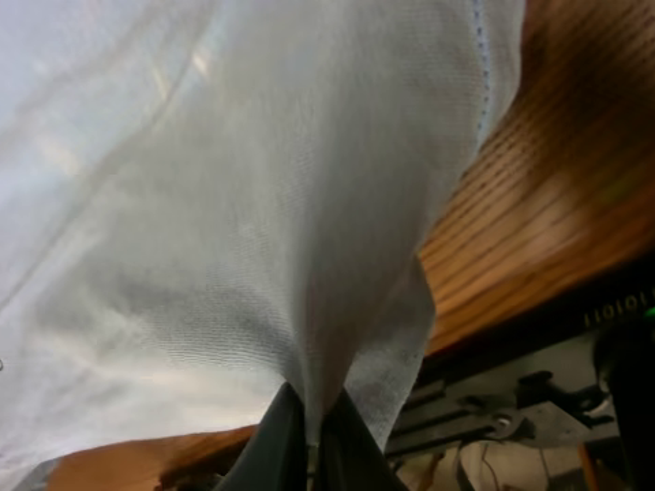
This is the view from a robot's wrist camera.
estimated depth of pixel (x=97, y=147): 0.198 m.
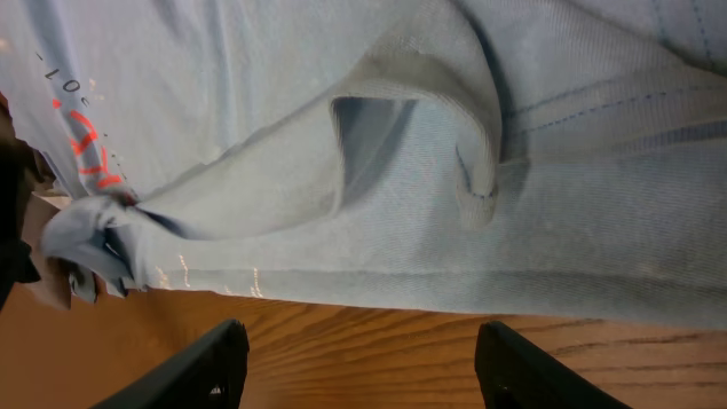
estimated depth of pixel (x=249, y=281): 0.288 m.
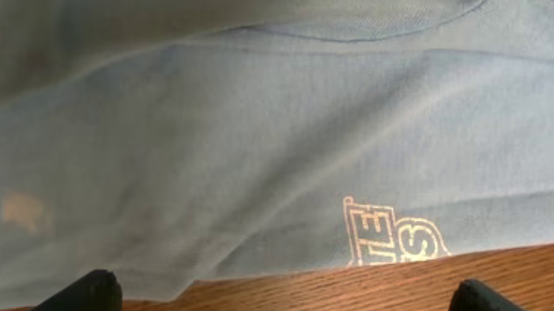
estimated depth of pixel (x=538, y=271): 0.202 m.
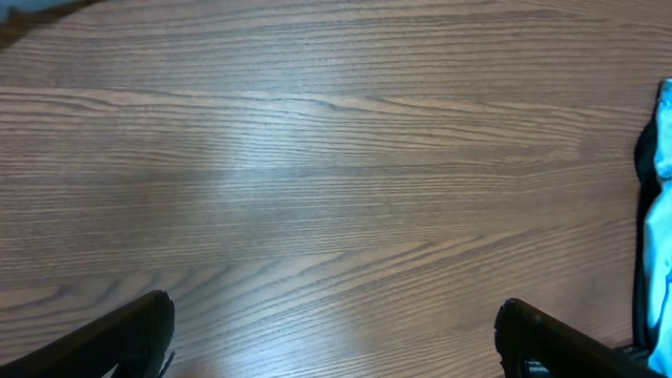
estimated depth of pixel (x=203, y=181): 0.312 m.
